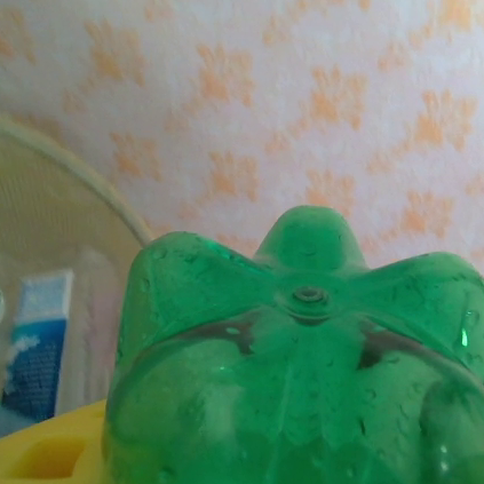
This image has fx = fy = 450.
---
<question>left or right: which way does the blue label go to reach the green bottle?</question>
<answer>Right</answer>
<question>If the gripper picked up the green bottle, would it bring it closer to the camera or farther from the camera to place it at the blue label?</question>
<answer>Farther</answer>
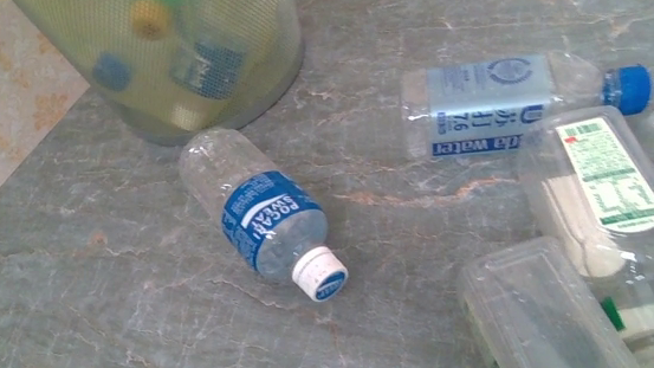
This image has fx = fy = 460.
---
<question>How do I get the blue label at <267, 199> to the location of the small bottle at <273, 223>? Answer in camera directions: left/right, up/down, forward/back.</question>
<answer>Right by 4 millimetres, down by 16 millimetres, back by 8 millimetres</answer>
